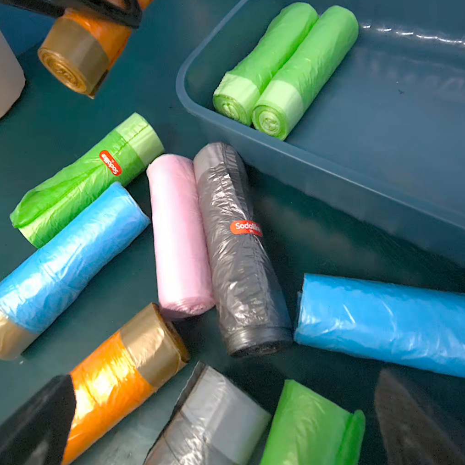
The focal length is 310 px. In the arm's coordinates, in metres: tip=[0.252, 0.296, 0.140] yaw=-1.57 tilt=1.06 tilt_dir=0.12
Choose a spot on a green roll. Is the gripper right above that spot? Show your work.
Green roll: at (305, 451)
Going straight down, the gripper lands at: (254, 420)
Gap right in the picture ≈ 0.025 m
Gap up in the picture ≈ -0.013 m
Picture right, in the arm's axes = (cos(yaw), sin(yaw)) = (cos(-1.57), sin(-1.57)) = (0.001, -1.000)
Picture up, in the arm's axes = (-sin(yaw), cos(yaw)) = (1.000, 0.001)
Move = gap right × picture right + gap up × picture up = 0.025 × (0.001, -1.000) + (-0.013) × (1.000, 0.001) = (-0.013, -0.025) m
New position = tip + move = (0.252, 0.296) + (-0.013, -0.025) = (0.239, 0.271) m
Length of the move = √((-0.013)² + (-0.025)²) = 0.028 m
Lined up (within 0.02 m)? 0.028 ≥ 0.02, so no
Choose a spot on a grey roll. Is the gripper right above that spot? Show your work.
Grey roll: at (202, 447)
Going straight down, the gripper lands at: (254, 420)
Gap right in the picture ≈ -0.028 m
Gap up in the picture ≈ -0.012 m
Picture right, in the arm's axes = (cos(yaw), sin(yaw)) = (cos(-1.57), sin(-1.57)) = (0.001, -1.000)
Picture up, in the arm's axes = (-sin(yaw), cos(yaw)) = (1.000, 0.001)
Move = gap right × picture right + gap up × picture up = -0.028 × (0.001, -1.000) + (-0.012) × (1.000, 0.001) = (-0.012, 0.028) m
New position = tip + move = (0.252, 0.296) + (-0.012, 0.028) = (0.240, 0.324) m
Length of the move = √((-0.012)² + 0.028²) = 0.030 m
Lined up (within 0.02 m)? 0.030 ≥ 0.02, so no
